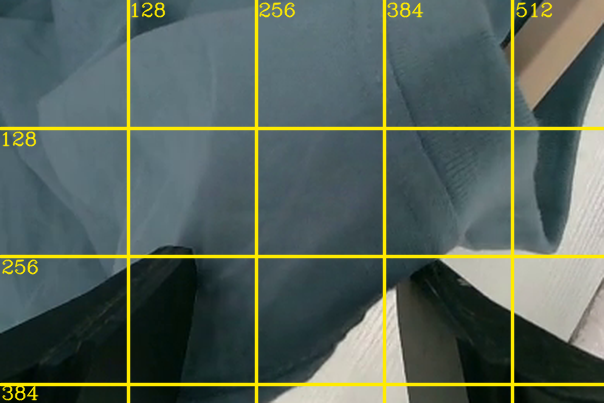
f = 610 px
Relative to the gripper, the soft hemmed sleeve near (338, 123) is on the right.
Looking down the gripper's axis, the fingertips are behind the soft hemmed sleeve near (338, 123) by one centimetre.
